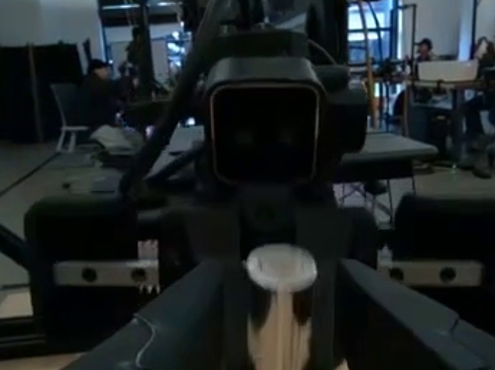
Question: How distant is the silver battery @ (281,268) from the gripper fingertips in mm? A rough figure will do. Tell me briefly.
Answer: 15mm in a straight line.

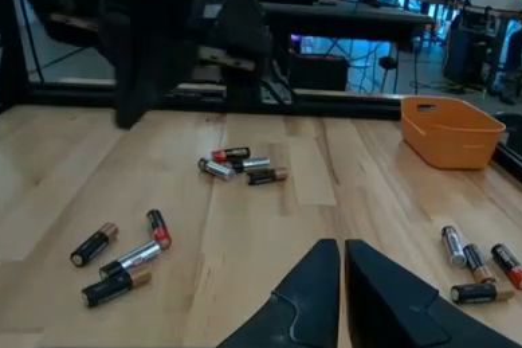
Question: How distant is the silver battery @ (450,239) from the gripper fingertips in mm? A rough figure will do. Tell me briefly.
Answer: 321mm in a straight line.

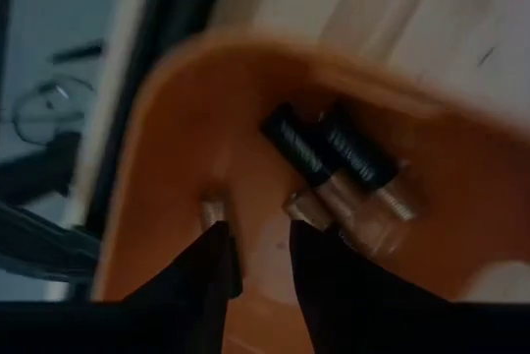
Question: How distant is the orange bin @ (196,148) from the gripper fingertips in mm? A rough figure will do. Tell me briefly.
Answer: 37mm in a straight line.

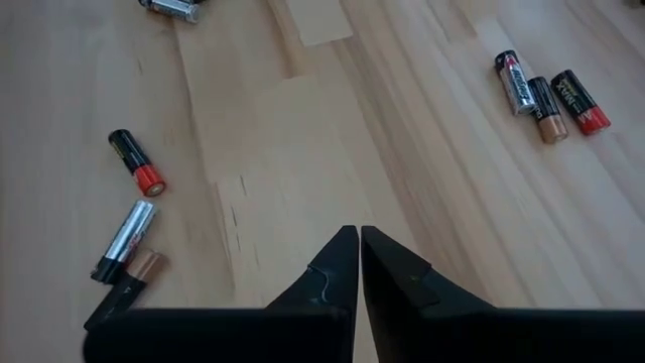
Question: How distant is the silvery battery @ (507,62) from the gripper fingertips in mm? A rough figure will do. Tell me briefly.
Answer: 209mm in a straight line.

